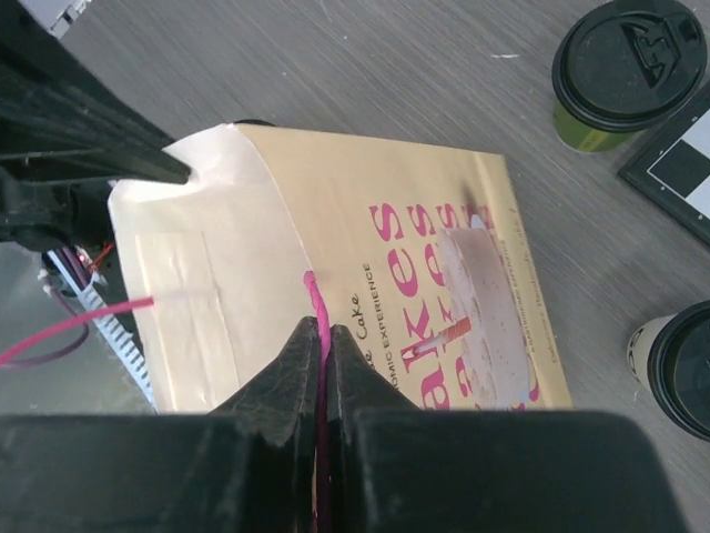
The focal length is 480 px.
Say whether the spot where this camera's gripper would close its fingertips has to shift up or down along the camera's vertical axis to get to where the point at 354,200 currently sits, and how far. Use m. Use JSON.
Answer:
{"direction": "up", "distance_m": 0.049}

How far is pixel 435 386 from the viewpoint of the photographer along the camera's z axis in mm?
212

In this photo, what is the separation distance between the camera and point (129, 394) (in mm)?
523

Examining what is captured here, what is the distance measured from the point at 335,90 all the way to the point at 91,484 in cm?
50.4

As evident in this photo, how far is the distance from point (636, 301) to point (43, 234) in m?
0.528

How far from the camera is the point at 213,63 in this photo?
1.745 feet

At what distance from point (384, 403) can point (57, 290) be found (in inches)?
23.49

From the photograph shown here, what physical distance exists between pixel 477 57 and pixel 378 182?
29.6cm

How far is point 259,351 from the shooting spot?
0.839 feet

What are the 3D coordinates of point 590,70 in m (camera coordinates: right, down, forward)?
(0.157, -0.131, 0.327)

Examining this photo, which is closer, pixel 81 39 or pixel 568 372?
pixel 568 372

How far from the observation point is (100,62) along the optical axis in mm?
572

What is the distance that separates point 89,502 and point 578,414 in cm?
3.3

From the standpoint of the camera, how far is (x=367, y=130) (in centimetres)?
48.3

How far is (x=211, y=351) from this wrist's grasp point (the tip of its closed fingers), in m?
0.124

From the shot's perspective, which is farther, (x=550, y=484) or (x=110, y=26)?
(x=110, y=26)

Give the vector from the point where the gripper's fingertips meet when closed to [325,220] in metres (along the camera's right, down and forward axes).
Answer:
(-0.002, -0.038, 0.043)

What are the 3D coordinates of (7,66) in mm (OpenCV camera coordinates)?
(-128, -74, 170)

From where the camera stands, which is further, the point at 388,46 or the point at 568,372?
the point at 388,46

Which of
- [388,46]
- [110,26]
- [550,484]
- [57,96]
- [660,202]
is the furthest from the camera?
[110,26]

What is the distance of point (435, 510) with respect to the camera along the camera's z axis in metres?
0.030

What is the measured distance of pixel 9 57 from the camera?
0.173 meters

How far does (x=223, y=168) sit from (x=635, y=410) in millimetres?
388

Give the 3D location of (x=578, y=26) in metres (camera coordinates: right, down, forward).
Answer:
(0.153, -0.164, 0.334)

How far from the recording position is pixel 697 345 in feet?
0.970

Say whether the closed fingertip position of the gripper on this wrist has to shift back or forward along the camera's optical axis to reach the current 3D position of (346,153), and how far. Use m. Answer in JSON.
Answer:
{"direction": "forward", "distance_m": 0.075}

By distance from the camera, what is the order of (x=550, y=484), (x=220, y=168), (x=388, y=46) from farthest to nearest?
(x=388, y=46) > (x=220, y=168) > (x=550, y=484)
